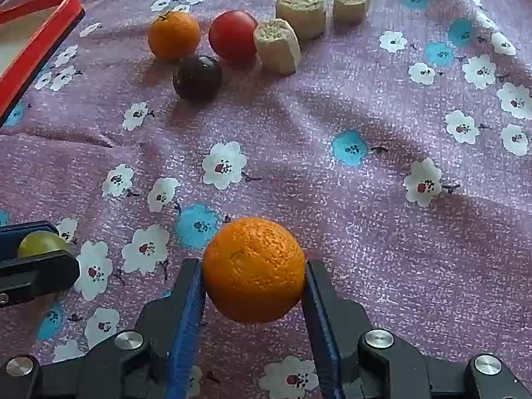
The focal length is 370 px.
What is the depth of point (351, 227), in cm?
14.8
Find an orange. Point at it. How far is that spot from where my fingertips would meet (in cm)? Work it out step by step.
Where the fingertips would meet: at (251, 276), depth ≈ 12.9 cm
Orange: at (254, 268), depth ≈ 10.7 cm
Forward = object depth − fingertip depth = 10.7 − 12.9 = -2.2 cm
Right of the fingertips ≈ 0.1 cm
Down from the fingertips ≈ -0.9 cm
Distance = √(forward² + right² + down²) = √((-2.2)² + 0.1² + (-0.9)²) = 2.4 cm
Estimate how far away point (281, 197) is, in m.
0.166
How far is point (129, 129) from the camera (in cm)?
21.5
